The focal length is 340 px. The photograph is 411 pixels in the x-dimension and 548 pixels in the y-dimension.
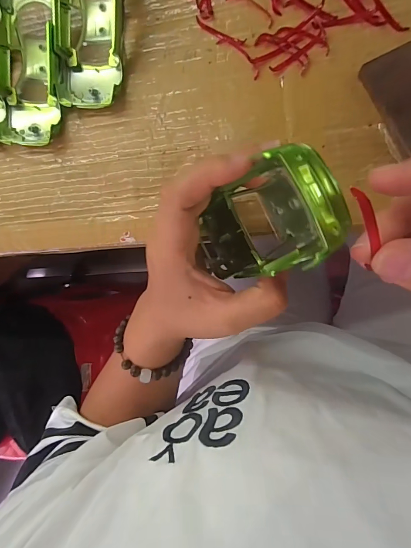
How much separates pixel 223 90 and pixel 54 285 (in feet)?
2.792

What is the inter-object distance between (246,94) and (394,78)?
0.101m

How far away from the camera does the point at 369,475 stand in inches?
7.16

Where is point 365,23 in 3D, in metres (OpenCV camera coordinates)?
(0.116, -0.183, 0.240)

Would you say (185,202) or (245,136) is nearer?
(185,202)

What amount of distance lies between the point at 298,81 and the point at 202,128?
7.9cm

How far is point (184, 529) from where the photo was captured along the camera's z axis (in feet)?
0.529

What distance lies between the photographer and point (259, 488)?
0.172 meters

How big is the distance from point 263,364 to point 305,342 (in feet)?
0.272

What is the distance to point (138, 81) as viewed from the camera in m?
0.268

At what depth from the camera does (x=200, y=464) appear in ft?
0.606

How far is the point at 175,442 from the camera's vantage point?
20.2 cm

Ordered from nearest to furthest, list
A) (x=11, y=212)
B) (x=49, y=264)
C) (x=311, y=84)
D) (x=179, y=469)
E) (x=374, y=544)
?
1. (x=374, y=544)
2. (x=179, y=469)
3. (x=311, y=84)
4. (x=11, y=212)
5. (x=49, y=264)

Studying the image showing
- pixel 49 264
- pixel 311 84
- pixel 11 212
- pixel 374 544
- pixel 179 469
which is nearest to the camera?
pixel 374 544

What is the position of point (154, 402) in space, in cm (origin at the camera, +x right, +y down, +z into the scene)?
(-4.5, 10.9, 29.9)

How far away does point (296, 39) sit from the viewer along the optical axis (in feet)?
0.805

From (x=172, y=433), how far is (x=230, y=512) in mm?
58

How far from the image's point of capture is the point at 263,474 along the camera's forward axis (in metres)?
0.177

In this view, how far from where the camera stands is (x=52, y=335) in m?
0.588

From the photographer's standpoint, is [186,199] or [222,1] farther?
[222,1]

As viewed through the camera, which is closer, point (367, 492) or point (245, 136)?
point (367, 492)

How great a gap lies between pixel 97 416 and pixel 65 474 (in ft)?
0.298

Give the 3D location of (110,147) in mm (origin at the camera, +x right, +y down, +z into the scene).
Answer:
(-80, -107, 274)
